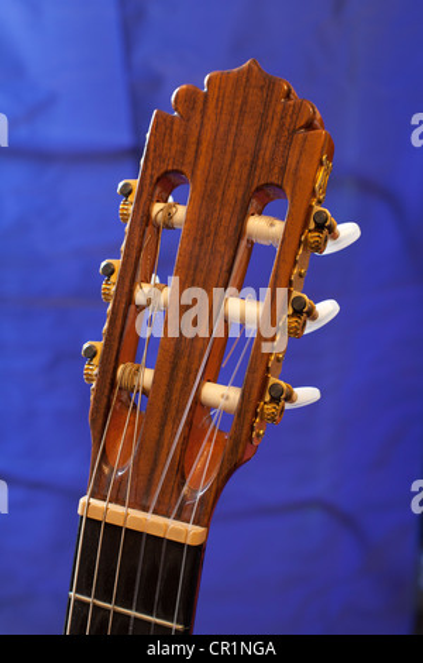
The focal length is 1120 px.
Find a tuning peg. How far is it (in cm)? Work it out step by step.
Location: (285, 399)
Endpoints: (262, 406), (317, 390)
Apparent size = √((317 − 262)² + (406 − 390)²) = 57 px
Real size ≈ 2.3 cm
Depth = focal length × real size ÷ apparent size = 1120 × 2.3 ÷ 57 = 45.2 cm
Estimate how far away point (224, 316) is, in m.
0.47
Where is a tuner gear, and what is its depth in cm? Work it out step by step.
Location: (320, 230)
Endpoints: (316, 253), (326, 209)
Apparent size = √((326 − 316)² + (253 − 209)²) = 45 px
Real size ≈ 1.8 cm
Depth = focal length × real size ÷ apparent size = 1120 × 1.8 ÷ 45 = 44.8 cm
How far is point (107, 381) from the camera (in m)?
0.49
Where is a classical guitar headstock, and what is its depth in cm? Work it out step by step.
Location: (212, 268)
Endpoints: (148, 531), (267, 74)
Apparent size = √((267 − 148)² + (531 − 74)²) = 472 px
Real size ≈ 20.0 cm
Depth = focal length × real size ÷ apparent size = 1120 × 20.0 ÷ 472 = 47.5 cm
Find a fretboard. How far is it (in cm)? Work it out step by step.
Location: (131, 583)
Endpoints: (72, 580), (198, 587)
Apparent size = √((198 − 72)² + (587 − 580)²) = 126 px
Real size ≈ 5.3 cm
Depth = focal length × real size ÷ apparent size = 1120 × 5.3 ÷ 126 = 47.1 cm
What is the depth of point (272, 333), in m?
0.45
